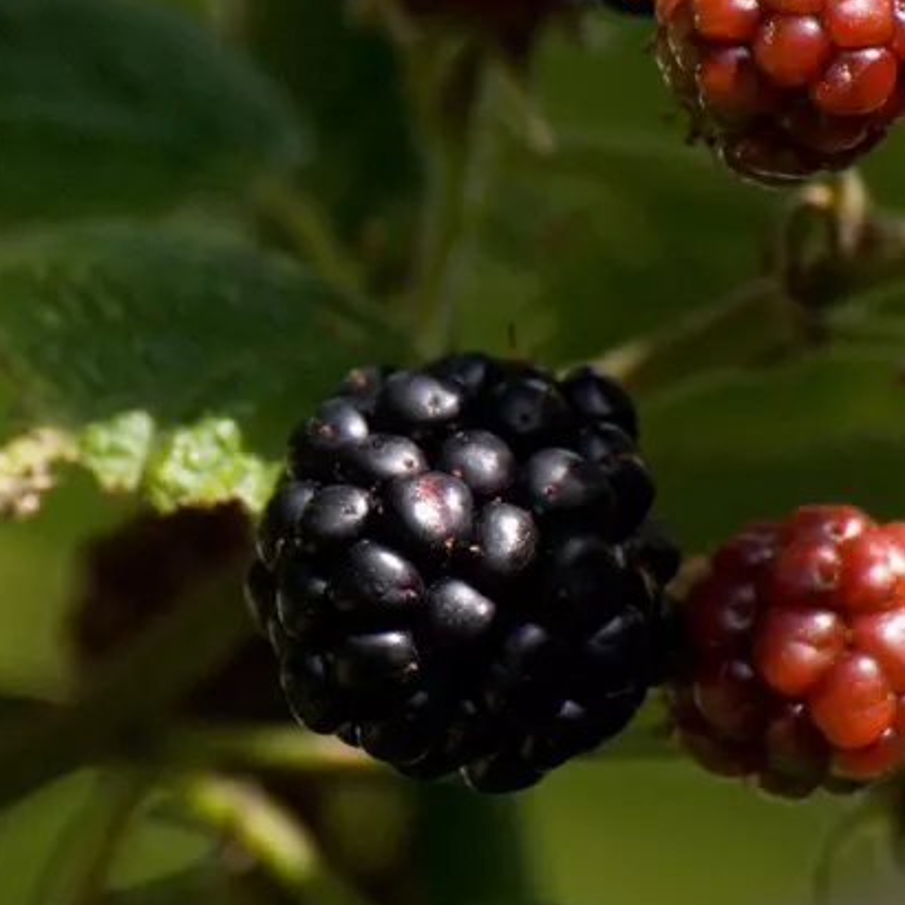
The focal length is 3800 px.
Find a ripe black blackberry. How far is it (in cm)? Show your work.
Location: (464, 570)
Endpoints: (460, 354), (473, 786)
Size in the image = √((473 - 460)² + (786 - 354)²) = 432 px
Physical size ≈ 1.8 cm
Distance = focal length × physical size / size in the image = 3800 × 1.8 / 432 = 15.8 cm
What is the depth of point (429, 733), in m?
0.157
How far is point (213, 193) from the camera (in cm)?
19.4
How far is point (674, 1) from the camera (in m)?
0.153
